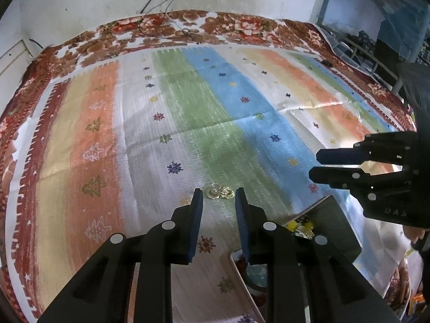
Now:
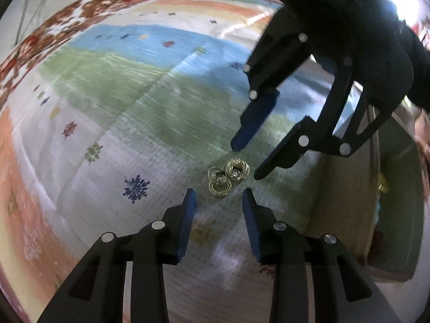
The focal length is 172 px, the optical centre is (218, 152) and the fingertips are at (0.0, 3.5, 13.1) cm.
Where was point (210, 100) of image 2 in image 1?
[241, 151]
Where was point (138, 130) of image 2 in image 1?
[194, 143]
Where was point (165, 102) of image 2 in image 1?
[217, 138]
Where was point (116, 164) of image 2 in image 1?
[173, 152]
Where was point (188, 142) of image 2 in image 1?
[214, 165]
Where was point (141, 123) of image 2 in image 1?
[198, 141]
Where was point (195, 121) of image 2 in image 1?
[224, 157]
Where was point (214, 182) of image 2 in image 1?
[211, 190]
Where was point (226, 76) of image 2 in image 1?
[261, 142]
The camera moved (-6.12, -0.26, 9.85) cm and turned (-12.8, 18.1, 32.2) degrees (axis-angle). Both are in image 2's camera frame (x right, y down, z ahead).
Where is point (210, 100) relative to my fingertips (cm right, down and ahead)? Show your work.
In image 1: (241, 151)
Lens distortion: small
With the camera's turn undone = (241, 151) rotated by (12.8, -18.1, -32.2) degrees = (173, 116)
Shift in x = 173 - 210 = -37 px
Pixels from centre = 173 - 218 = -45 px
Depth = (focal length * move right - pixels from centre * move ahead) / shift = (172 * (-6.12) - (-45) * 9.85) / (-37) = (-1052.64 - (-443.25)) / (-37) = -609.39 / (-37) = 16.5 cm
Right of the camera = (x - centre x) * depth / focal length = (210 - 218) * 16.5 / 172 = -0.8 cm
Down from the camera = (y - centre y) * depth / focal length = (100 - 152) * 16.5 / 172 = -5.0 cm
Offset = (right, down, depth) - fingertips = (-0.8, -5.0, 16.5) - (0.0, 3.5, 13.1) = (-0.8, -8.5, 3.4) cm
Would the fingertips close on that exact spot? no
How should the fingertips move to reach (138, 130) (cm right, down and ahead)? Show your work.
In image 1: (194, 143)
Lens distortion: too large to triangulate
Depth by eye ≈ 14.6 cm
Right of the camera ≈ -7.5 cm
Down from the camera ≈ -2.0 cm
Offset = (right, down, depth) - fingertips = (-7.5, -2.0, 14.6) - (0.0, 3.5, 13.1) = (-7.5, -5.5, 1.5) cm
Would the fingertips close on that exact spot? no
